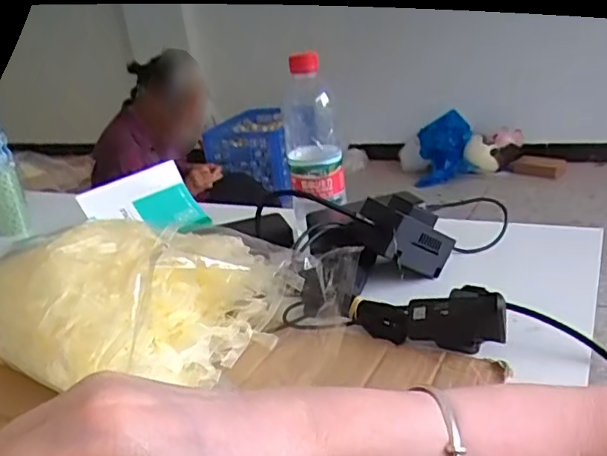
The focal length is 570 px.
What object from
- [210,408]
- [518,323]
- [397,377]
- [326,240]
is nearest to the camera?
[210,408]

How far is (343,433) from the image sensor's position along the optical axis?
0.216 metres

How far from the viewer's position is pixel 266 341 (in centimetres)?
45.4

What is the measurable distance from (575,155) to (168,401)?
267.3 cm

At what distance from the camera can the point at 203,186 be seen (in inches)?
73.50

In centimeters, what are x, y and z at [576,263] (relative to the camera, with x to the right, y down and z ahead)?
(31.5, 4.1, 66.1)

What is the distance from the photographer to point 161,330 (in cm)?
45.3

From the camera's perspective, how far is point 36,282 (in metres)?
0.470

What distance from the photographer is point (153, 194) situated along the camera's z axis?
764 millimetres

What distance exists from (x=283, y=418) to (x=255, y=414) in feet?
0.036

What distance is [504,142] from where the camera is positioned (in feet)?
8.814

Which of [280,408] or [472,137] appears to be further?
[472,137]

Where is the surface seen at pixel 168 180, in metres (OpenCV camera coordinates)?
(-0.184, -0.065, 0.781)

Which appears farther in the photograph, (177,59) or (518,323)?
(177,59)

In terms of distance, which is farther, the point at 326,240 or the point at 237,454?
the point at 326,240

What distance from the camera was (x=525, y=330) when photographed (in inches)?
18.49

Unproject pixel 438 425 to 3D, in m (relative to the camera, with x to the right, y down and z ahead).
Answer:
(0.057, 0.083, 0.241)

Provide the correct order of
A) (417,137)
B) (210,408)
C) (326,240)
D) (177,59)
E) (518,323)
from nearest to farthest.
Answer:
(210,408) → (518,323) → (326,240) → (177,59) → (417,137)

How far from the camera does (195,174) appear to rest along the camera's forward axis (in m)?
1.845

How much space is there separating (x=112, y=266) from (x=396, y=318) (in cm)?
24.6

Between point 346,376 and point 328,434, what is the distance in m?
0.218

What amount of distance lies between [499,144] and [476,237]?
2.194 metres

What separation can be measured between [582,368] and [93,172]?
169.1cm
